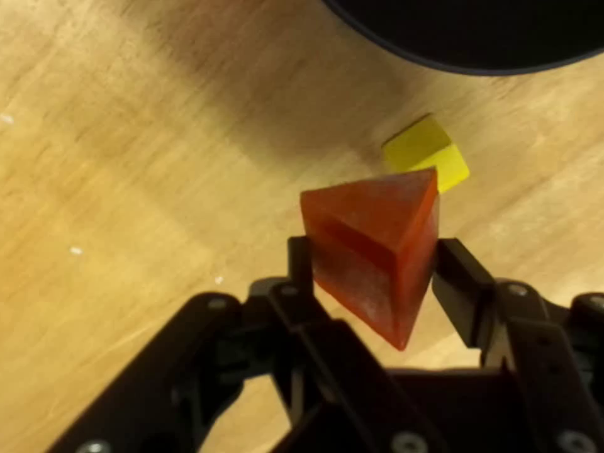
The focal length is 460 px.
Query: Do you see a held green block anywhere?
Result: no
Query: Compute the norm of the vector from the surface at x=442, y=150 to the surface at x=282, y=171. I need it in millimeters.
Result: The actual distance between the surface at x=442, y=150 and the surface at x=282, y=171 is close to 76 millimeters.
Query: What's the range from the camera to the surface at x=296, y=394 (millimeters)?
Result: The z-distance from the camera to the surface at x=296, y=394 is 105 millimeters.
Query: Tell me which of the surface at x=501, y=163 and the red block sits nearer to the lens.
Result: Of the red block and the surface at x=501, y=163, the one nearer the lens is the red block.
